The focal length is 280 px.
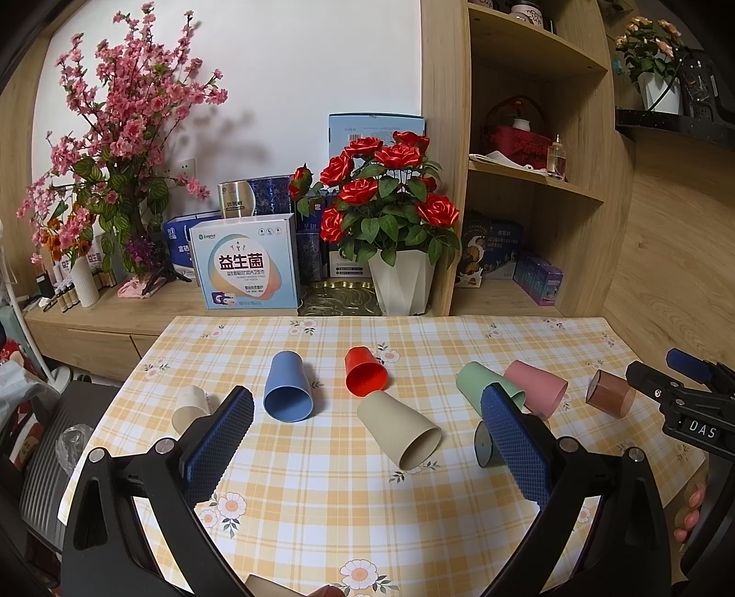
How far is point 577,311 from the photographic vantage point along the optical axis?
0.64 meters

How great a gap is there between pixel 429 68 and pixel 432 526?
0.96 metres

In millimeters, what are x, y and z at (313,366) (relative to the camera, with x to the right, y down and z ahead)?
(-93, 109, 492)

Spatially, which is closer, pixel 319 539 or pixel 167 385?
pixel 319 539

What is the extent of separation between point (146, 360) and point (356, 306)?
20.89 inches

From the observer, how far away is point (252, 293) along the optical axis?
69.2 cm

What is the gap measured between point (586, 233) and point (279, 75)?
1021 mm

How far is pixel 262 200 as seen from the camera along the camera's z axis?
0.68 m

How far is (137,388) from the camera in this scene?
15.47 inches

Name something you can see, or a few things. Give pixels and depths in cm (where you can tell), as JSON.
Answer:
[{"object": "pink blossom vase", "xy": [87, 287]}, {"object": "checked tablecloth", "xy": [322, 478], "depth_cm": 30.5}, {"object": "beige cup", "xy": [398, 430], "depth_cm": 30.7}, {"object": "pink cup", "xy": [538, 385], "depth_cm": 36.7}, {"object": "brown clear cup", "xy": [610, 393]}, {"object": "blue cup", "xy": [287, 387]}]

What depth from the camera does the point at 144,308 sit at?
0.71 meters

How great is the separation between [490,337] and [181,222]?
3.193 ft

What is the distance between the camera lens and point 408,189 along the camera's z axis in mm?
443

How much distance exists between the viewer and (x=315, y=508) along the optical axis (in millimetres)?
268

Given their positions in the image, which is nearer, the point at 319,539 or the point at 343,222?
the point at 319,539

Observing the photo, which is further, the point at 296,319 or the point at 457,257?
the point at 296,319

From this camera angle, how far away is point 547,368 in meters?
0.48

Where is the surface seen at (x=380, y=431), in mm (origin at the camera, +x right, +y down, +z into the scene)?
(18, 156, 327)
